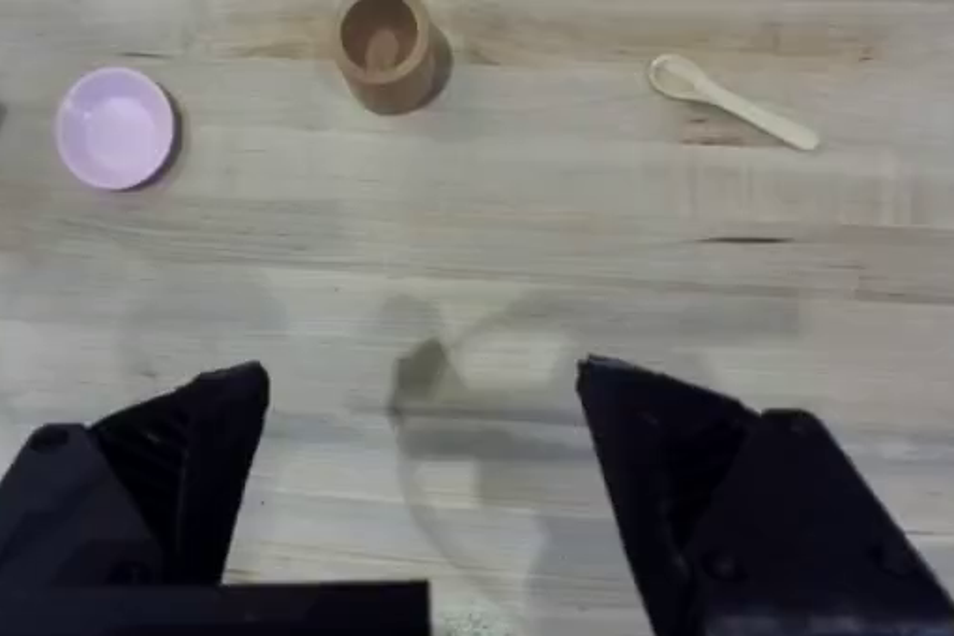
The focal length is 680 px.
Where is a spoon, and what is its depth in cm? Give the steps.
Location: (732, 100)
Endpoints: (650, 67), (818, 135)
Apparent size = √((818 - 650)² + (135 - 67)²) = 181 px
Actual size ≈ 10.9 cm
Depth = focal length · actual size / apparent size = 680 · 10.9 / 181 = 41.0 cm
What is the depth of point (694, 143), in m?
0.425
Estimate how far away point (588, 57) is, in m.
0.430
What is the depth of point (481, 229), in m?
0.434
